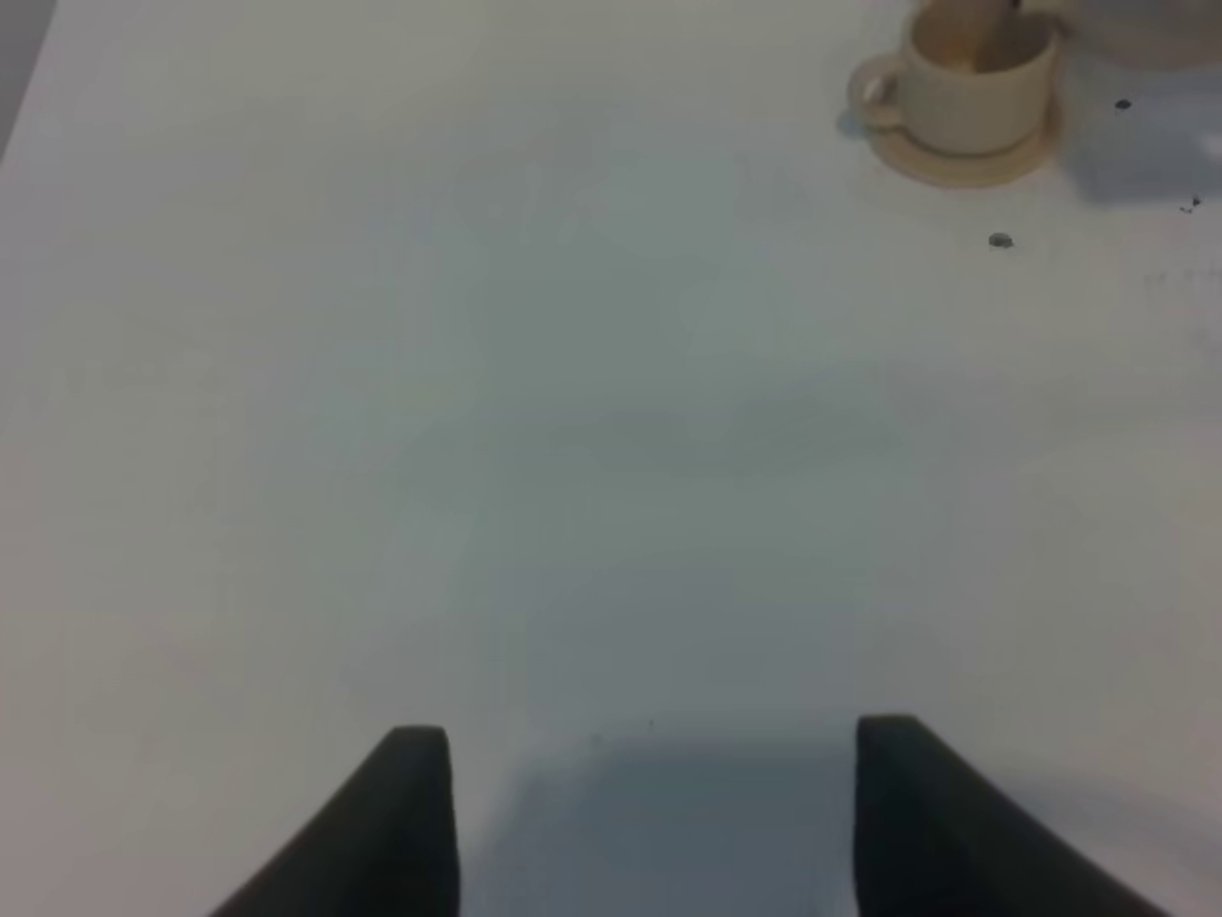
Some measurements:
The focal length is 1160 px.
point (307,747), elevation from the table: 0 cm
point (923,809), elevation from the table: 19 cm
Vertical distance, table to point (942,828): 20 cm
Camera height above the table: 29 cm
